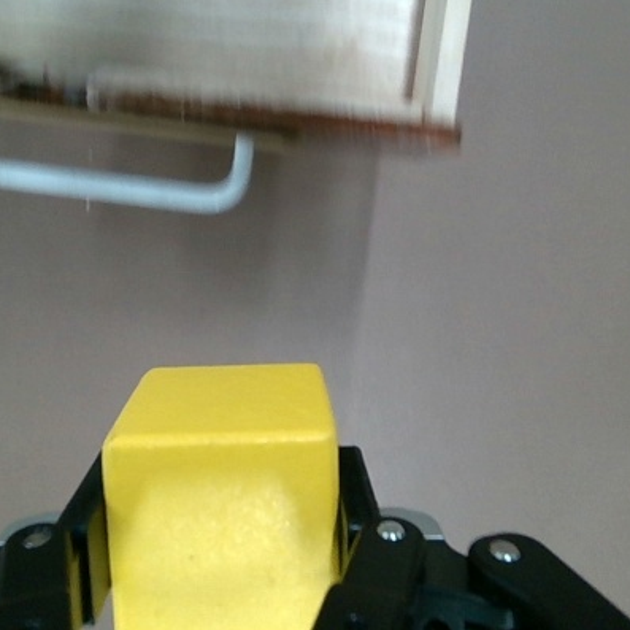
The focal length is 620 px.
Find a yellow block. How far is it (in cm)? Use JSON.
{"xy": [219, 457], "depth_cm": 12.7}
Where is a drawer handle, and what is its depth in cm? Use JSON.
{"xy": [159, 194], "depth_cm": 27.9}
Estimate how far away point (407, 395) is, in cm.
39.7
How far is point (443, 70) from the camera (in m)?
0.232
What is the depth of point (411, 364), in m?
0.397
